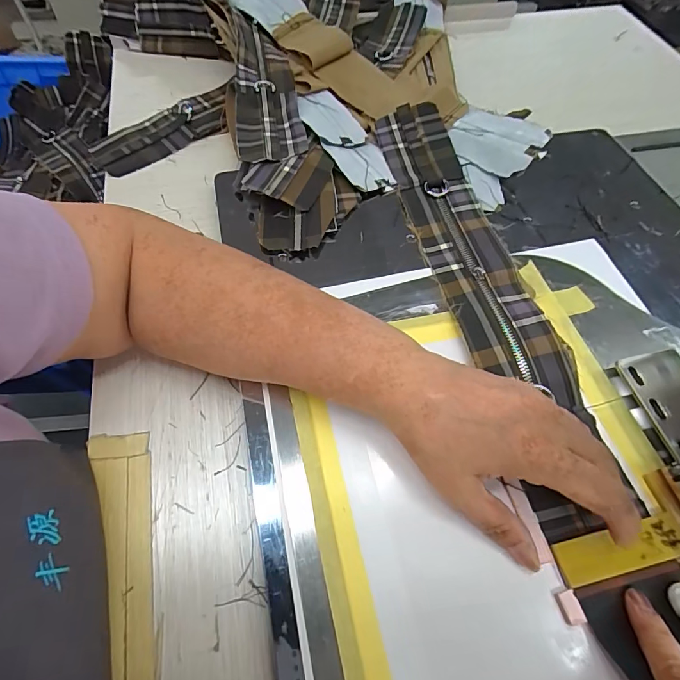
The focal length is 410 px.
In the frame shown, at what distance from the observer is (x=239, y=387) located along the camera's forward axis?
31.5 cm

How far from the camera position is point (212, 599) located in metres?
0.25

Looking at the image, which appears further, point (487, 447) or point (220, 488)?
point (220, 488)

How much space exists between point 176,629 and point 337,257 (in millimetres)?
288

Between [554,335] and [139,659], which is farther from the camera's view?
[554,335]

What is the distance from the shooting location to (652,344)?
0.33m

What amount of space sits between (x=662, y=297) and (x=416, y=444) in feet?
0.89

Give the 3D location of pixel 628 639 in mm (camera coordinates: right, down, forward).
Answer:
(151, 156, 233)

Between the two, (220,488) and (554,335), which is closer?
(220,488)

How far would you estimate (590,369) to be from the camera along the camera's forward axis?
12.65 inches

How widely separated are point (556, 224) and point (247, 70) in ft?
1.20

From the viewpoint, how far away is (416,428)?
24.4cm

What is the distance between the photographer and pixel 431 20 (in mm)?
563

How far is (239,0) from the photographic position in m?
0.49

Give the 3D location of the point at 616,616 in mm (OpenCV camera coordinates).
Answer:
(150, 151, 241)

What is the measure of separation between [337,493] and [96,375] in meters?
0.21

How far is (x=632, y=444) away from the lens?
29.5 cm

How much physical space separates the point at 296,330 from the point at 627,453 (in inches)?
9.47

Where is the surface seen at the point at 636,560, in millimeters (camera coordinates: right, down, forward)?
(174, 129, 260)

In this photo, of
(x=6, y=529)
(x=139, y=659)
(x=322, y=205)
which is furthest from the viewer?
(x=322, y=205)

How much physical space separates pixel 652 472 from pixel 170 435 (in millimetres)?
329

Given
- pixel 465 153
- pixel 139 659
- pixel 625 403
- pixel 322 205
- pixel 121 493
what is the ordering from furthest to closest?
1. pixel 465 153
2. pixel 322 205
3. pixel 625 403
4. pixel 121 493
5. pixel 139 659

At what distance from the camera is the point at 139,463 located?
0.28m
